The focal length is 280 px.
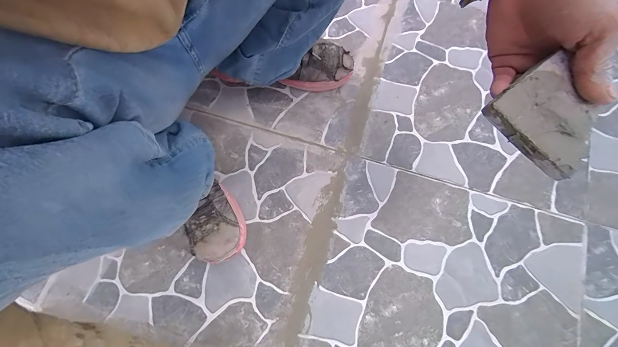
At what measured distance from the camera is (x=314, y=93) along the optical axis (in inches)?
21.35

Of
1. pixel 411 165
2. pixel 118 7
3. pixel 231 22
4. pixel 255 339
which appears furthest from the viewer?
pixel 411 165

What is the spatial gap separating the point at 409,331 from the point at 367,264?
4.38 inches

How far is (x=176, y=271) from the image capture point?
452 millimetres

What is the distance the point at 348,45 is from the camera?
0.584 m

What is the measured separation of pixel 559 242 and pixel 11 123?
2.091ft

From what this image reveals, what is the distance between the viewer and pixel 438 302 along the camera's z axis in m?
0.427

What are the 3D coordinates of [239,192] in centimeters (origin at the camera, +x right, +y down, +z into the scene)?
(-12.2, 3.4, 48.8)

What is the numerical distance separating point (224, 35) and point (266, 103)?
0.191 meters

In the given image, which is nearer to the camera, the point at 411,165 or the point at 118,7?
the point at 118,7

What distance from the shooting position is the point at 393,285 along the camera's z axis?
435 mm

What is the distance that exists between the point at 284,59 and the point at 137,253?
0.405 meters

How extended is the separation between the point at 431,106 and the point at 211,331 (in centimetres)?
54.1

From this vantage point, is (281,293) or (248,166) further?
(248,166)

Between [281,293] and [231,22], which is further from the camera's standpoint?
[281,293]

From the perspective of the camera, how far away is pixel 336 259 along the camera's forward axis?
450 mm

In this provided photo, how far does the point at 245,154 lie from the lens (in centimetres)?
51.0

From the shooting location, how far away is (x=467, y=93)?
0.534 m

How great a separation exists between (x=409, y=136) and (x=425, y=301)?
0.919ft

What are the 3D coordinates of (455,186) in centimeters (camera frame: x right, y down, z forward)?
(25.4, 2.2, 48.1)

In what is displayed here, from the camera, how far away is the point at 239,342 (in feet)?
1.364

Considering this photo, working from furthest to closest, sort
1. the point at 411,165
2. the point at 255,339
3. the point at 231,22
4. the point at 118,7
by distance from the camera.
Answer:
the point at 411,165 → the point at 255,339 → the point at 231,22 → the point at 118,7

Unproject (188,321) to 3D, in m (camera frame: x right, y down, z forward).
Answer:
(-0.186, 0.228, 0.429)
